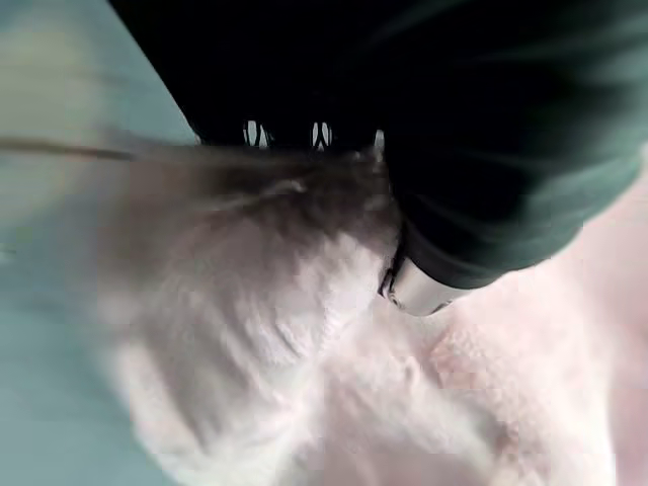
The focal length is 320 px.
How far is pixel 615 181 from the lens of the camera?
0.060 m

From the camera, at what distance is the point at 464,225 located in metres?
0.071

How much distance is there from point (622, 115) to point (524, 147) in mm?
13

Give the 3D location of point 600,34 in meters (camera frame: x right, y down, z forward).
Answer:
(0.034, -0.028, 0.039)

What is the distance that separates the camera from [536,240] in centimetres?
7.2

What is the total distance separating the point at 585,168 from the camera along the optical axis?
0.055m

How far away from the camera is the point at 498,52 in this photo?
4.6 cm

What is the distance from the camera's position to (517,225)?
0.066 m

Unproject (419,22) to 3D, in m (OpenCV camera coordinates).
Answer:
(0.014, -0.037, 0.049)

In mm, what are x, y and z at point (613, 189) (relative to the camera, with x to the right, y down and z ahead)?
(56, -14, 63)

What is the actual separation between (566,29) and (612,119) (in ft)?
0.054

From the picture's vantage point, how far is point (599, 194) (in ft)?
0.203

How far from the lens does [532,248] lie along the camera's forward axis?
7.4cm

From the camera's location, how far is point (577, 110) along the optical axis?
0.047 metres
